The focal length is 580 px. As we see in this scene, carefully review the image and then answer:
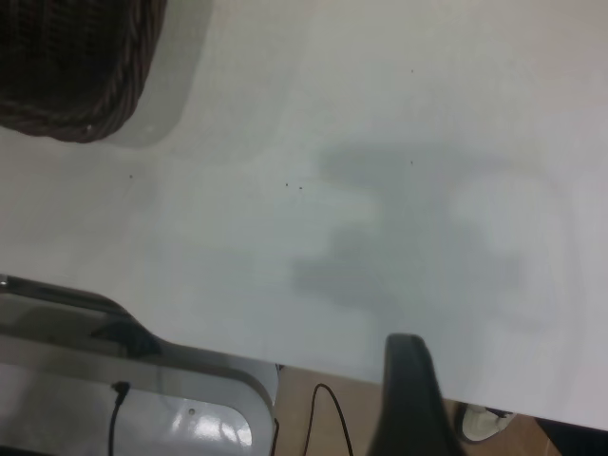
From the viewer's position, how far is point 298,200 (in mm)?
400

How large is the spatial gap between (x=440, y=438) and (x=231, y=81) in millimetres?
340

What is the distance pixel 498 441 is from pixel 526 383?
46.36 inches

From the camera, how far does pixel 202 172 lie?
0.40 meters

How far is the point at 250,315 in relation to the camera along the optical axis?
410mm

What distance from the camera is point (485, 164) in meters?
0.40

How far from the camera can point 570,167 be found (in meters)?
0.40

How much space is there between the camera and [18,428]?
28.77 inches

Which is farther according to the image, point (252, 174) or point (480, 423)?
point (480, 423)

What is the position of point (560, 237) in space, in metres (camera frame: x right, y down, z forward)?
(0.181, 0.004, 0.402)

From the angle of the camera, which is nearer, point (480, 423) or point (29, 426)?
point (29, 426)

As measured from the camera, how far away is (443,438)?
3.40 inches

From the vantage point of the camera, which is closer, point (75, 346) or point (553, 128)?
point (553, 128)

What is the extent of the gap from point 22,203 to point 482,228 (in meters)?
0.32

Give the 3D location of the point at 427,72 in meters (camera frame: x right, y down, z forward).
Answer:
(0.086, -0.108, 0.390)

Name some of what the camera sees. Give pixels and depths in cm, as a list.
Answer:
- basket [77,67]: 37.9 cm

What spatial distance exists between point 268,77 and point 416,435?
1.099ft

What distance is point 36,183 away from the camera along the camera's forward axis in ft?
1.31
